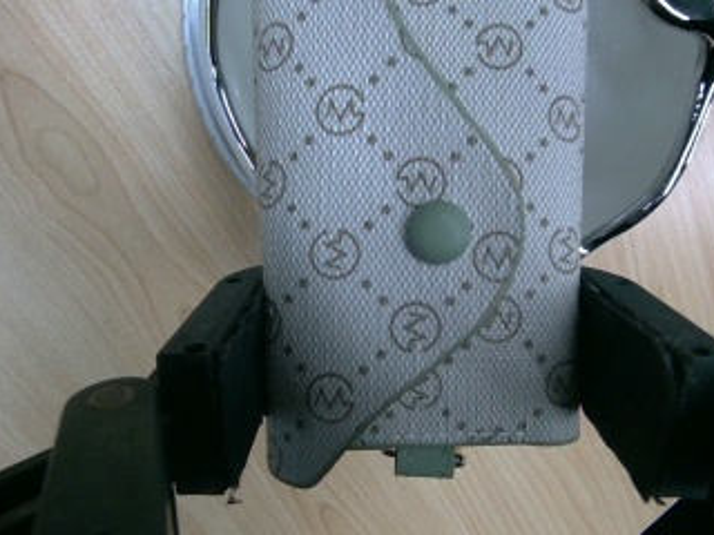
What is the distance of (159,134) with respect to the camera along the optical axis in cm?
17.8

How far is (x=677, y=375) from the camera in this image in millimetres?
61

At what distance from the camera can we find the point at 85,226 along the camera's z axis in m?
0.176

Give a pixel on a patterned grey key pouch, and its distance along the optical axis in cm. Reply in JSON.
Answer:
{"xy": [420, 212], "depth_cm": 7.2}

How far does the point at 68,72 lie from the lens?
0.542ft

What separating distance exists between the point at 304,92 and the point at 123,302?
0.143 m

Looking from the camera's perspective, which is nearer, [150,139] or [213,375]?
[213,375]

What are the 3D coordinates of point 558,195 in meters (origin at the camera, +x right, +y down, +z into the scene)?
(0.032, -0.011, 0.075)

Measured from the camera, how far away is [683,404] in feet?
0.200

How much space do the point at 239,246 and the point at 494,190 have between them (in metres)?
0.139

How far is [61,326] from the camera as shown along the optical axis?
180mm

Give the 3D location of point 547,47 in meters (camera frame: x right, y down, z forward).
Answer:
(0.030, -0.034, 0.073)

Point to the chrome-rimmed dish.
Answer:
(208, 105)

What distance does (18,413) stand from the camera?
0.592 ft

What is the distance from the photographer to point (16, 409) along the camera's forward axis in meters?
0.180

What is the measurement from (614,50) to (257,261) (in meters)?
0.142

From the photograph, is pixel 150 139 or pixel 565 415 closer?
pixel 565 415

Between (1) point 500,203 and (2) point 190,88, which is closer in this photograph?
(1) point 500,203

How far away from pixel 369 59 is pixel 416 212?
0.024m
